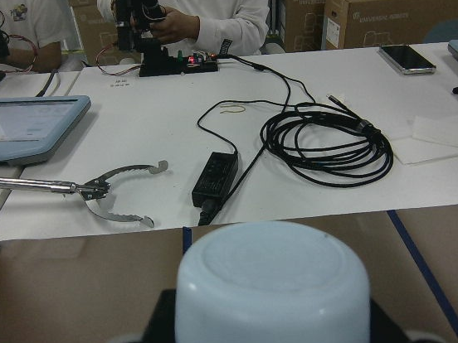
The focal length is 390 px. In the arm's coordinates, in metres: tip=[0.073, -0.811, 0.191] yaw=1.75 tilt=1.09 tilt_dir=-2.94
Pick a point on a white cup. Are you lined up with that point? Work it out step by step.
White cup: at (272, 294)
Where the gripper would land if lowered straight down: (263, 306)
Offset right in the picture ≈ 0.001 m
Offset up in the picture ≈ -0.036 m (measured parallel to the ground, though from here the point appears above the landing spot)
Picture right, in the arm's axes = (cos(yaw), sin(yaw)) = (cos(1.75), sin(1.75)) = (-0.178, 0.984)
Picture up, in the arm's axes = (-sin(yaw), cos(yaw)) = (-0.984, -0.178)
Move = offset right · picture right + offset up · picture up = 0.001 · (-0.178, 0.984) + (-0.036) · (-0.984, -0.178) = (0.035, 0.007) m
Goal = tip + move = (0.073, -0.811) + (0.035, 0.007) = (0.108, -0.804) m
Length of the move = √(0.035² + 0.007²) = 0.036 m
Lined up (within 0.02 m)? 0.036 ≥ 0.02, so no
